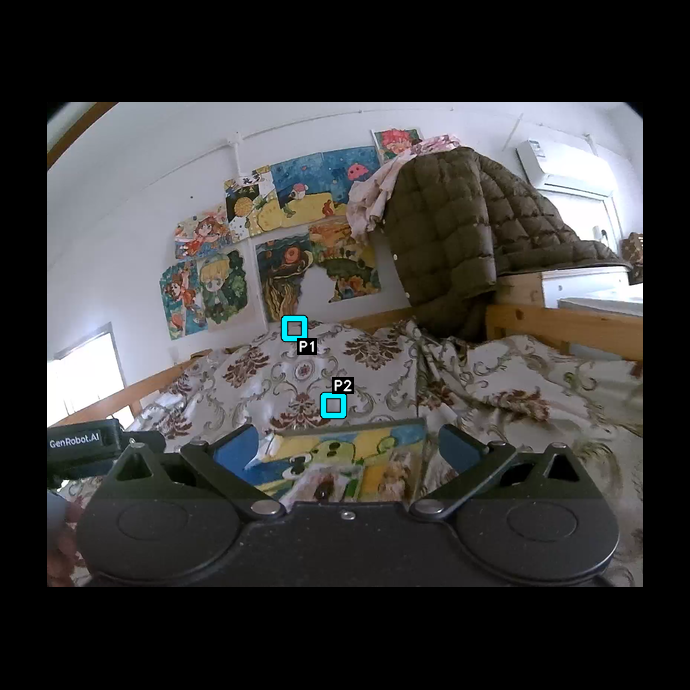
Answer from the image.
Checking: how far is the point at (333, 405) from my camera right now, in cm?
roughly 67.5 cm
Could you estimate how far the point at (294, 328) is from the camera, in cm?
roughly 93.8 cm
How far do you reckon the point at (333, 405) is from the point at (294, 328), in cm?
roughly 37.3 cm
